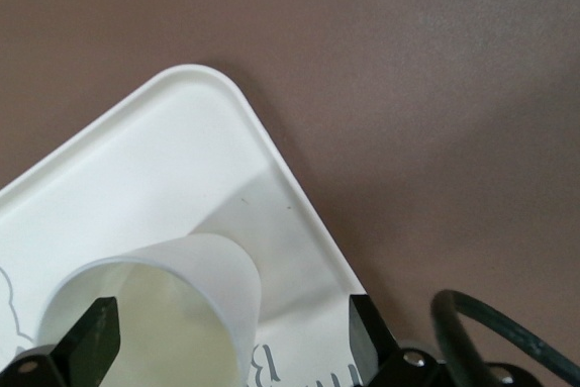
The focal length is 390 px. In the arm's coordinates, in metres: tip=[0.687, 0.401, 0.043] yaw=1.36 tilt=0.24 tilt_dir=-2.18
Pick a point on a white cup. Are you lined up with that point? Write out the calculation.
White cup: pixel (194, 279)
Spot straight below the gripper: (237, 295)
Gap right in the picture ≈ -0.008 m
Gap up in the picture ≈ 0.016 m
Picture right, in the arm's axes = (cos(yaw), sin(yaw)) = (cos(1.36), sin(1.36)) = (0.209, 0.978)
Picture up, in the arm's axes = (-sin(yaw), cos(yaw)) = (-0.978, 0.209)
Move = gap right × picture right + gap up × picture up = -0.008 × (0.209, 0.978) + 0.016 × (-0.978, 0.209) = (-0.017, -0.004) m
Goal = tip + move = (0.687, 0.401) + (-0.017, -0.004) = (0.670, 0.397) m
Length of the move = √((-0.017)² + (-0.004)²) = 0.017 m
Lined up (within 0.02 m)? 0.017 < 0.02, so yes
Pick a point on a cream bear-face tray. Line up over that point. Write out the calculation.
Cream bear-face tray: pixel (181, 162)
Spot straight below the gripper: (237, 295)
Gap right in the picture ≈ -0.040 m
Gap up in the picture ≈ 0.058 m
Picture right, in the arm's axes = (cos(yaw), sin(yaw)) = (cos(1.36), sin(1.36)) = (0.209, 0.978)
Picture up, in the arm's axes = (-sin(yaw), cos(yaw)) = (-0.978, 0.209)
Move = gap right × picture right + gap up × picture up = -0.040 × (0.209, 0.978) + 0.058 × (-0.978, 0.209) = (-0.065, -0.027) m
Goal = tip + move = (0.687, 0.401) + (-0.065, -0.027) = (0.622, 0.374) m
Length of the move = √((-0.065)² + (-0.027)²) = 0.070 m
Lined up to begin with (within 0.02 m)? 0.070 ≥ 0.02, so no
